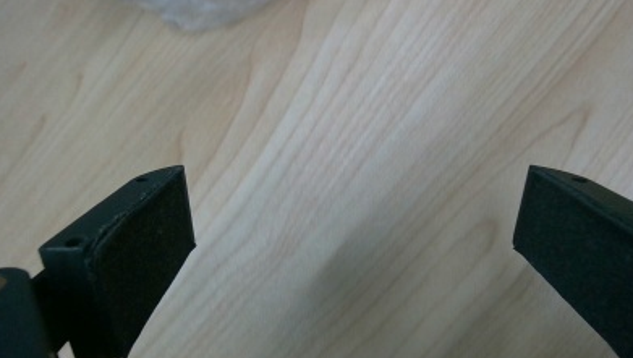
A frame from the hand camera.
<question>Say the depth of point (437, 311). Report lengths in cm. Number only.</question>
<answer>11.1</answer>
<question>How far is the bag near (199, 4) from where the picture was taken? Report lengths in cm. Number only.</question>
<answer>19.1</answer>
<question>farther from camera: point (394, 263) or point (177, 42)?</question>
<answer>point (177, 42)</answer>
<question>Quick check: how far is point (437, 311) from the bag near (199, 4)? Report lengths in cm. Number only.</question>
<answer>18.9</answer>
